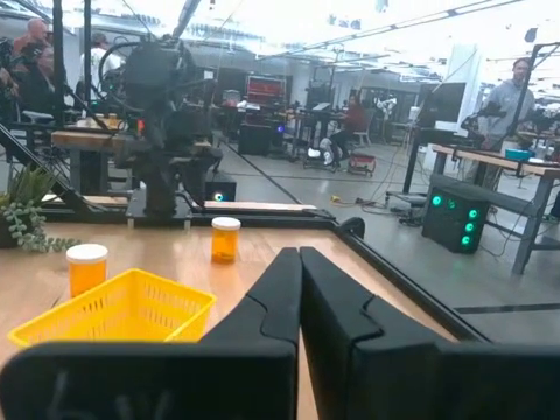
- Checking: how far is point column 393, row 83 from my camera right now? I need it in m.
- roughly 4.879 m
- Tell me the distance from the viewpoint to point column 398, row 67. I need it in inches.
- roughly 189.9 in
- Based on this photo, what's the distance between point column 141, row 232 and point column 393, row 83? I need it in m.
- roughly 4.811 m
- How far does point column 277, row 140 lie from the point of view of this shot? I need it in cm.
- roughly 499.0 cm
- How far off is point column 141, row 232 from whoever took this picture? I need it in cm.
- roughly 68.3 cm
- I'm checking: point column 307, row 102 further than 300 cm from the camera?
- yes
